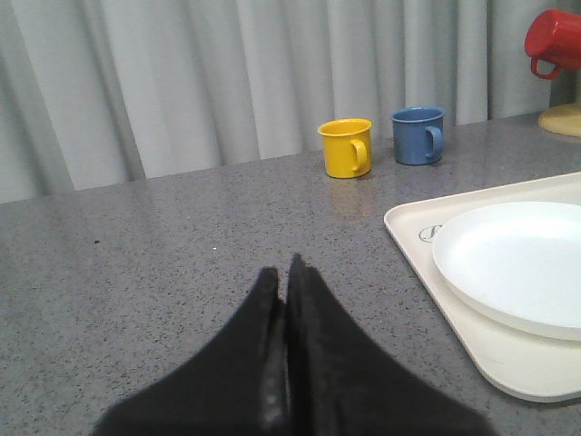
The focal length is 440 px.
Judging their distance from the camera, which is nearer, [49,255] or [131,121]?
[49,255]

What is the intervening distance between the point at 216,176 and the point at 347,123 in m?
0.229

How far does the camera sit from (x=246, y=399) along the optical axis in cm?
6.2

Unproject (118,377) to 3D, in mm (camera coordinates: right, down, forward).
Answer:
(-133, 138, 344)

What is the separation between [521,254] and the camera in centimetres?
40.5

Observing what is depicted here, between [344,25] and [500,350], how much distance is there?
542mm

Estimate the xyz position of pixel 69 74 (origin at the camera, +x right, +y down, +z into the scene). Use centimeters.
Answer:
(-33.5, -18.7, 67.7)

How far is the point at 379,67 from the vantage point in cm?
74.9

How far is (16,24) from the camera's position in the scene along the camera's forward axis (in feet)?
2.155

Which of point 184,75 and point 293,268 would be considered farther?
point 184,75

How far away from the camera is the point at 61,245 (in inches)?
22.53

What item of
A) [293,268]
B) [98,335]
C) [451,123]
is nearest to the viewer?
[293,268]

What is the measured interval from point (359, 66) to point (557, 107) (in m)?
0.343

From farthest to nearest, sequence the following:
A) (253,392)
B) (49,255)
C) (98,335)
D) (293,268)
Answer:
1. (49,255)
2. (98,335)
3. (293,268)
4. (253,392)

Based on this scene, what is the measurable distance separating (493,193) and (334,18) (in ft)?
1.201

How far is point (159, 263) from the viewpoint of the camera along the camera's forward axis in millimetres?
494

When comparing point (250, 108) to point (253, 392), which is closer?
point (253, 392)

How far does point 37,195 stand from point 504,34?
2.700 feet

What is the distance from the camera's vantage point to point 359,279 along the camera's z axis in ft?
1.353

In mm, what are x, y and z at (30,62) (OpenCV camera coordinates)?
(-394, -205, 677)

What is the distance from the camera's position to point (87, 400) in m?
0.328

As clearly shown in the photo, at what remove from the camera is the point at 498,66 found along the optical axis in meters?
0.759
